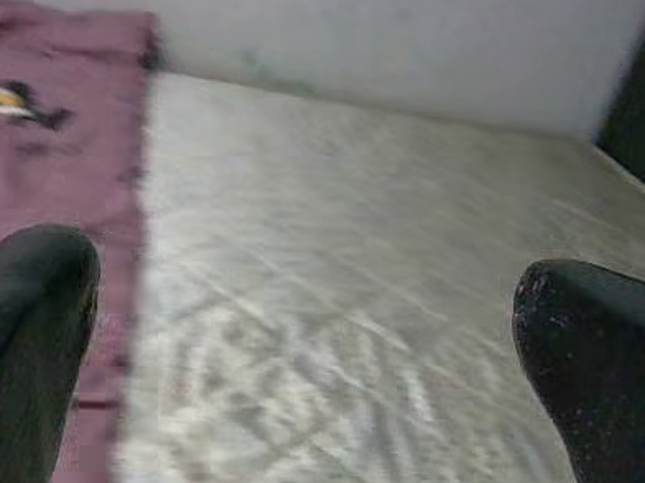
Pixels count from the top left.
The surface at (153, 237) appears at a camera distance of 0.832 metres.
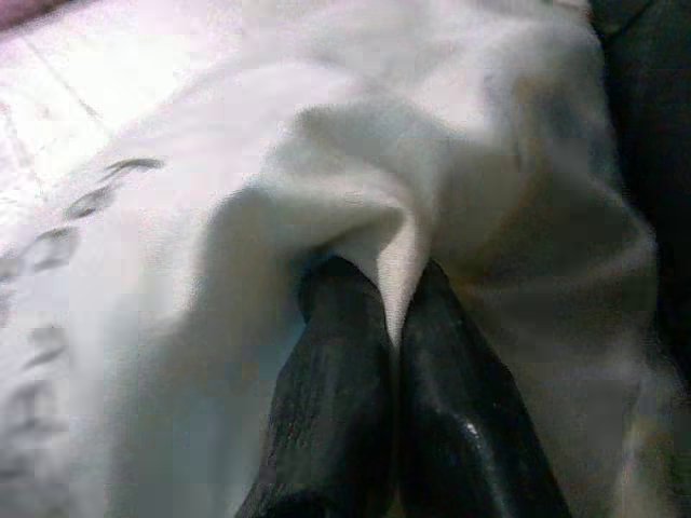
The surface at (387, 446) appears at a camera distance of 0.060 metres.
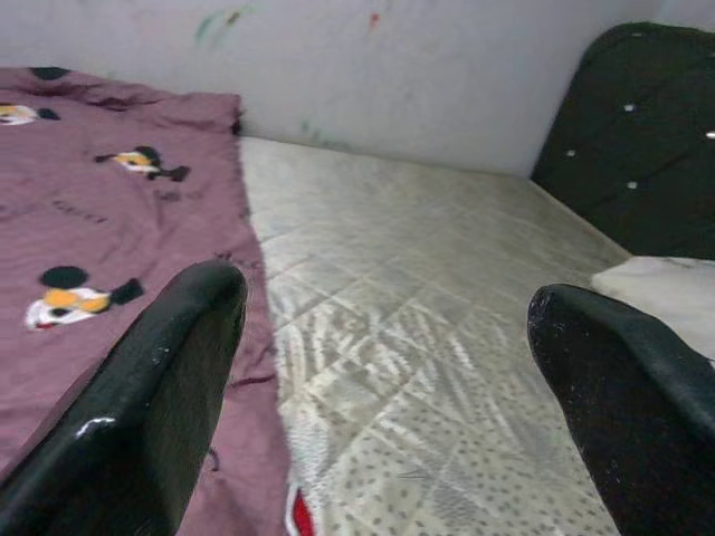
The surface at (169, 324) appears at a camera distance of 0.070 metres.
